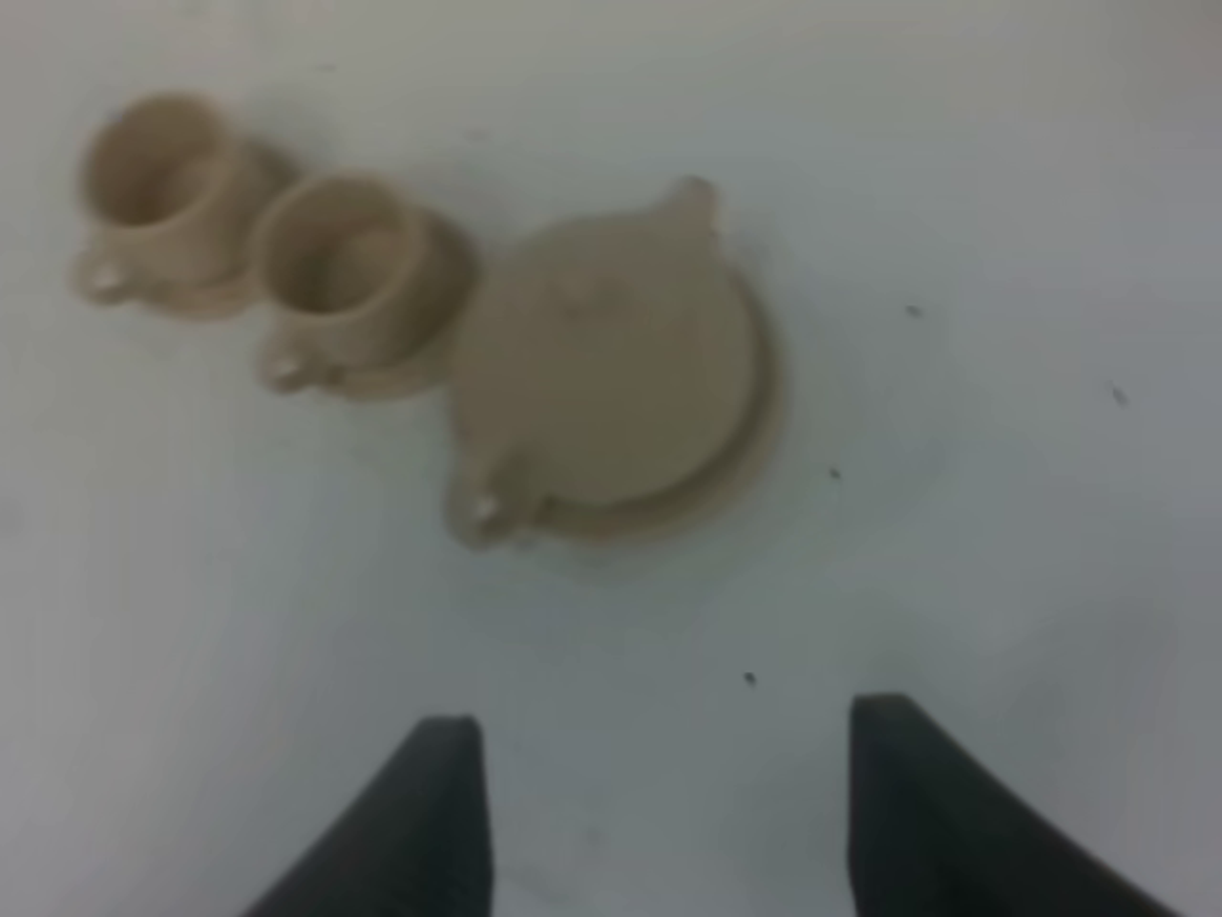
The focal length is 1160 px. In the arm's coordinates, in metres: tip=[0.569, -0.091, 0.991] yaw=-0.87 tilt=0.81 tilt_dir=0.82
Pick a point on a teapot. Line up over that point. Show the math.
Teapot: pixel (611, 362)
Going straight down, the gripper lands at: (696, 884)
Offset right in the image ≈ -0.016 m
Offset up in the image ≈ 0.131 m
Image right, in the arm's axes = (cos(yaw), sin(yaw)) = (cos(-0.87), sin(-0.87)) = (0.645, -0.764)
Image up, in the arm's axes = (-sin(yaw), cos(yaw)) = (0.764, 0.645)
Move = offset right × image right + offset up × image up = -0.016 × (0.645, -0.764) + 0.131 × (0.764, 0.645) = (0.090, 0.097) m
Goal = tip + move = (0.569, -0.091) + (0.090, 0.097) = (0.659, 0.006) m
Distance to move = √(0.090² + 0.097²) = 0.132 m
Lined up to begin with (within 0.02 m)? 0.132 ≥ 0.02, so no
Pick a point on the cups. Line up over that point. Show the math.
Cups: pixel (163, 170)
Going straight down, the gripper lands at: (696, 884)
Offset right in the image ≈ -0.175 m
Offset up in the image ≈ 0.235 m
Image right, in the arm's axes = (cos(yaw), sin(yaw)) = (cos(-0.87), sin(-0.87)) = (0.645, -0.764)
Image up, in the arm's axes = (-sin(yaw), cos(yaw)) = (0.764, 0.645)
Move = offset right × image right + offset up × image up = -0.175 × (0.645, -0.764) + 0.235 × (0.764, 0.645) = (0.067, 0.285) m
Goal = tip + move = (0.569, -0.091) + (0.067, 0.285) = (0.636, 0.194) m
Distance to move = √(0.067² + 0.285²) = 0.293 m
Lined up to begin with (within 0.02 m)? 0.293 ≥ 0.02, so no
